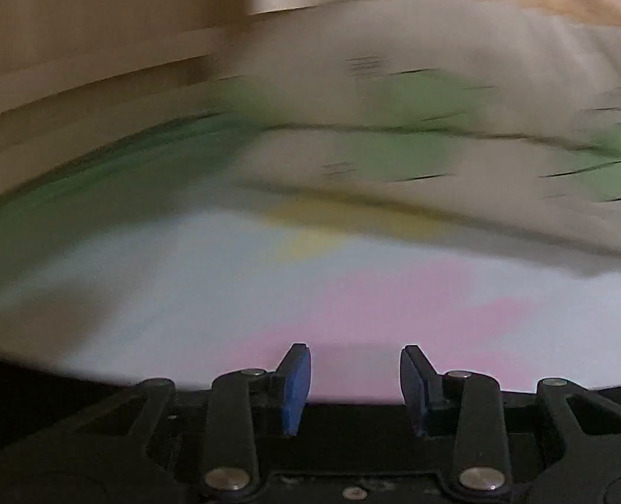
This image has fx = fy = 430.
Q: how much further back is the spot at 287,318 compared to the spot at 77,474
Give it in centimetres. Digits only.
A: 33.7
Q: Out of the spot at 225,14 and the spot at 496,230, which is closer in?
A: spot at 496,230
Q: How far off is the spot at 300,29 from whoever took this picture? Give it in centimetres. Digits only.
A: 55.3
